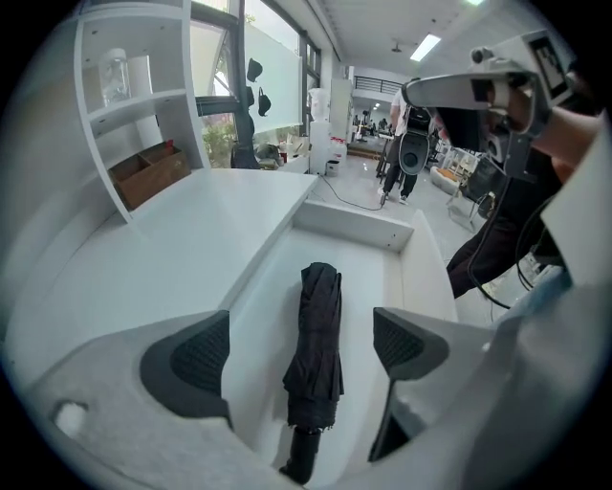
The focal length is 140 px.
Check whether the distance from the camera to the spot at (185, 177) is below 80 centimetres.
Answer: yep
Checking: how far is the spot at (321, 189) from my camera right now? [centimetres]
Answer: Maybe 202.2 centimetres.
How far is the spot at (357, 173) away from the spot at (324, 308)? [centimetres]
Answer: 282.1 centimetres
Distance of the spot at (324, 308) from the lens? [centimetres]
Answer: Roughly 18.1 centimetres.
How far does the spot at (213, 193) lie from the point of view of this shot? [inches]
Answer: About 10.3 inches from the camera.
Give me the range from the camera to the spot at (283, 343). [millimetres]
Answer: Close to 193 millimetres.
